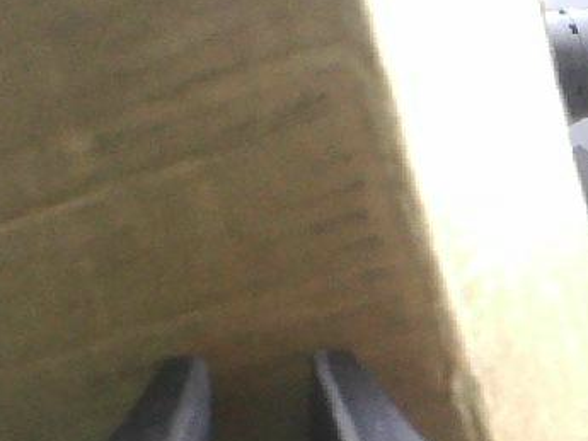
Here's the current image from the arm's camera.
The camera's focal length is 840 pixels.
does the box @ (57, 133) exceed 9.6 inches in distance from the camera Nope.
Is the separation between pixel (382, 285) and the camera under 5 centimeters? Nope.
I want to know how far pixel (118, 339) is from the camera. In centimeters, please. Roughly 11.8 centimeters.
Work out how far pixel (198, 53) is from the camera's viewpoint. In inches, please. Roughly 4.2 inches.
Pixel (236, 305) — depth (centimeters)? Roughly 11.5 centimeters.
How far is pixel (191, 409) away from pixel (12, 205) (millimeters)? Roughly 39 millimeters.
